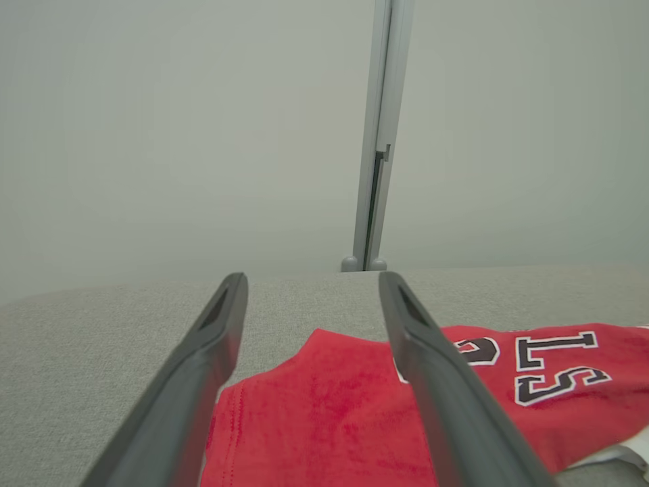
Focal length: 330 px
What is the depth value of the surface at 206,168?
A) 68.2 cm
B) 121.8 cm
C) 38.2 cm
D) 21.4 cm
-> A) 68.2 cm
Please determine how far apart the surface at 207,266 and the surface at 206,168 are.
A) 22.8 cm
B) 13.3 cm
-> A) 22.8 cm
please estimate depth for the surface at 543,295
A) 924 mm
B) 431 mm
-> B) 431 mm
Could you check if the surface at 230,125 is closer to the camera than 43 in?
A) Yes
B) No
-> A) Yes
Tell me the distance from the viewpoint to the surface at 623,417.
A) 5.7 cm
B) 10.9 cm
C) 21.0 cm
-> C) 21.0 cm
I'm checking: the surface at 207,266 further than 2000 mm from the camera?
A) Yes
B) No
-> B) No
